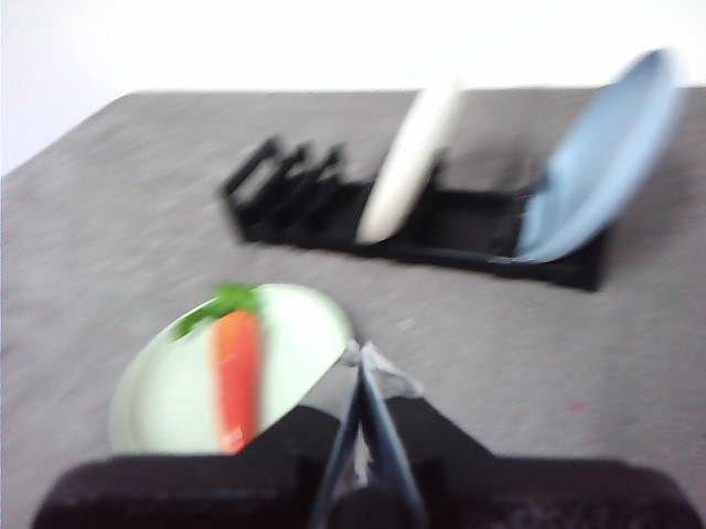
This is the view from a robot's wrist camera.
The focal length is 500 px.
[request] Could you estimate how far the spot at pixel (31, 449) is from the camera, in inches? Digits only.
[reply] 17
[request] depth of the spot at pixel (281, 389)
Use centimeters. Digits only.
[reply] 43
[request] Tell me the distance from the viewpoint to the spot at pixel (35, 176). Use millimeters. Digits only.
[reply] 824
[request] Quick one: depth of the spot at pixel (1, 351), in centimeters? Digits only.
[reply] 53
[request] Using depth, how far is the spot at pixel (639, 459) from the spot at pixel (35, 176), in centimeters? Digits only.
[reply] 92
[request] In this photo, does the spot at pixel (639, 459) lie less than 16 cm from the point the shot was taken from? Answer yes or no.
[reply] No
